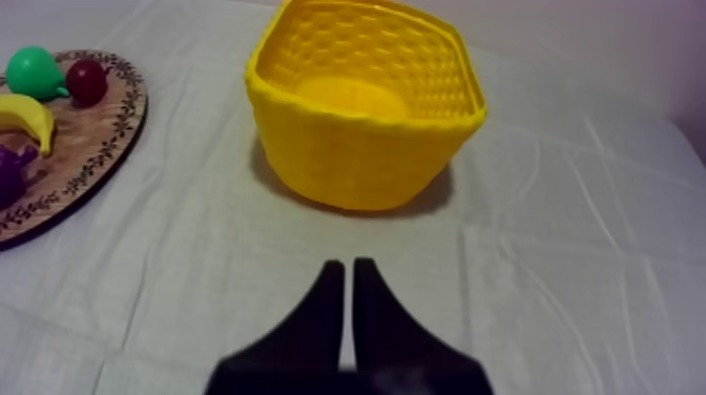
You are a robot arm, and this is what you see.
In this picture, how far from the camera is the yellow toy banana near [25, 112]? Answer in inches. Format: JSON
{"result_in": 11.8}
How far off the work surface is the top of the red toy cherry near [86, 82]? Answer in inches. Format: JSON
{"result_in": 1.6}
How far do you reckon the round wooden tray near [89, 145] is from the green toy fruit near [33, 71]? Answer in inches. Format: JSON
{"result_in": 5.4}
